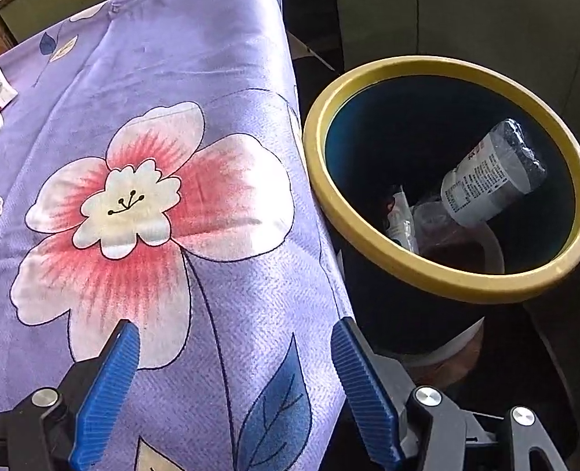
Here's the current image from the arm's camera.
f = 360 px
Could you estimate how far the surface at column 402, row 163 is from the camera?
a) 17.6 centimeters
b) 34.9 centimeters
c) 69.1 centimeters
d) 136.7 centimeters
Answer: b)
Please estimate how far the surface at column 69, row 158 lies from the surface at column 402, row 163.
a) 30.2 centimeters
b) 102.6 centimeters
c) 55.6 centimeters
d) 16.4 centimeters
Answer: a)
Camera distance of the surface at column 104, row 32?
a) 17.2 centimeters
b) 33.6 centimeters
Answer: b)
Depth of the surface at column 251, row 335 from the viewer?
a) 126.0 centimeters
b) 12.7 centimeters
c) 27.3 centimeters
d) 58.6 centimeters
Answer: b)
Distance of the surface at column 54, row 262 relative to the surface at column 75, row 458?
a) 13.6 centimeters
b) 6.3 centimeters
c) 29.1 centimeters
Answer: a)
Which one is more distant from the lens: the surface at column 54, row 262 or the surface at column 69, row 158?
a) the surface at column 54, row 262
b) the surface at column 69, row 158
Answer: b)
